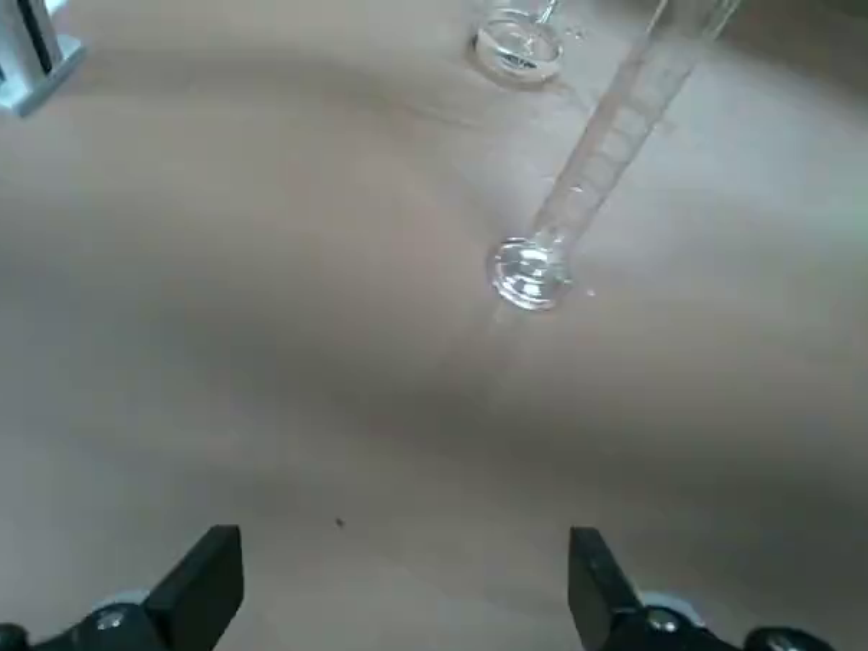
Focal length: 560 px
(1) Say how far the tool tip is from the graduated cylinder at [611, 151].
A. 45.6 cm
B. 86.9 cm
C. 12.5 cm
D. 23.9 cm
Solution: D.
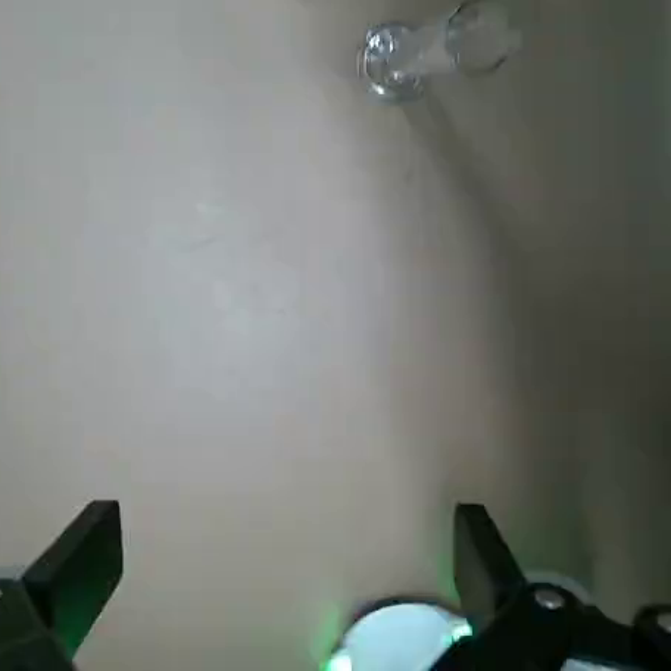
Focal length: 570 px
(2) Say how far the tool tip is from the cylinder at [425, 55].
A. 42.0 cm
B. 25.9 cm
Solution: A.
